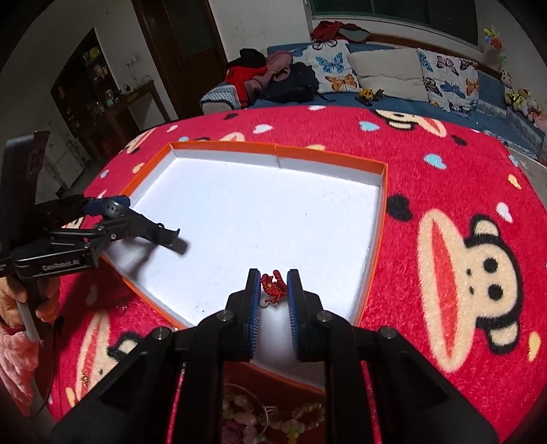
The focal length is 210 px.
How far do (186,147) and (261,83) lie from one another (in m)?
1.18

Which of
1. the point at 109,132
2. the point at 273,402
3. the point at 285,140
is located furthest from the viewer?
the point at 109,132

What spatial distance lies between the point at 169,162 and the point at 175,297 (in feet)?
0.72

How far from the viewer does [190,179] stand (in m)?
0.26

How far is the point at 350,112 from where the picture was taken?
0.30 m

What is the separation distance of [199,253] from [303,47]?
168.7 cm

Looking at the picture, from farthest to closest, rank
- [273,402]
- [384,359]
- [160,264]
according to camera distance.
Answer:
1. [160,264]
2. [273,402]
3. [384,359]

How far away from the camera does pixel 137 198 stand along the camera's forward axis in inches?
10.02

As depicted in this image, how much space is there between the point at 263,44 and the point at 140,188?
187.0 centimetres

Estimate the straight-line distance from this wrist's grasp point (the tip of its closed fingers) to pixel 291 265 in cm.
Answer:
3.4

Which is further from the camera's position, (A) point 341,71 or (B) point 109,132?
(B) point 109,132

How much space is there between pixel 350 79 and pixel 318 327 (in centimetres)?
162.1

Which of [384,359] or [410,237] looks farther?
[410,237]

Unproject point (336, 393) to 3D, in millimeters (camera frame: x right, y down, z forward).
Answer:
(16, 44, 39)

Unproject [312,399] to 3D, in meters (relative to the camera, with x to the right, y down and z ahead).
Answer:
(0.025, 0.116, 0.099)

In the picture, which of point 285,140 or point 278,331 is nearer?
point 278,331

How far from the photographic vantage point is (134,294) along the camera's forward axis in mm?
168

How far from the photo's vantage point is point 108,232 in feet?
0.43

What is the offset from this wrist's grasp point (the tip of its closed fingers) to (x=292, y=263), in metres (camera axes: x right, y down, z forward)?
(0.013, -0.005, 0.032)

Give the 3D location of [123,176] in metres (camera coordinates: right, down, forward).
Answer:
(-0.305, -0.094, 0.339)

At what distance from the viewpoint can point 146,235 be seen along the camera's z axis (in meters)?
0.17

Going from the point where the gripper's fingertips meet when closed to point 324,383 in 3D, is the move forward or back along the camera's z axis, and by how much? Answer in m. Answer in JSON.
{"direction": "back", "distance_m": 0.026}

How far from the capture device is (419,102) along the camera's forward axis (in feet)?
3.33

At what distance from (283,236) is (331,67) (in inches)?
61.39

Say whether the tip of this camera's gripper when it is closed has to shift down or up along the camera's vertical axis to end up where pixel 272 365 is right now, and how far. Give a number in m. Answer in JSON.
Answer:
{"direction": "down", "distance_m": 0.060}

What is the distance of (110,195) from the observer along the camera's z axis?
1.006ft

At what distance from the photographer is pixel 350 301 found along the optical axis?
0.14m
